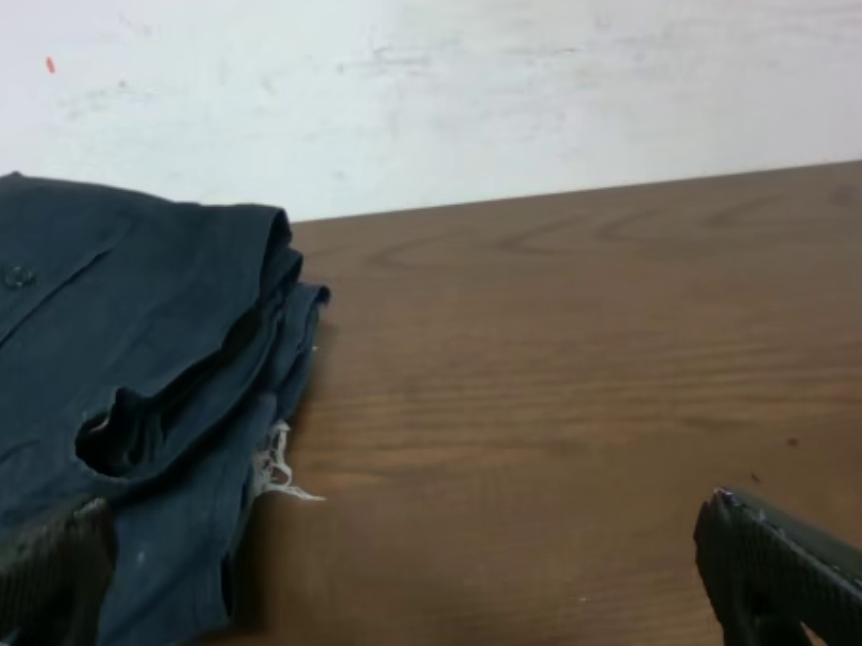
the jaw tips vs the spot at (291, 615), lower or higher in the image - Higher.
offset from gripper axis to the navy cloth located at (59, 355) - Left: 6.3 in; down: 2.8 in.
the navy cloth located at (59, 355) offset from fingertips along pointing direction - 6.8 in.
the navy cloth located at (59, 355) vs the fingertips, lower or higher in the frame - Higher.
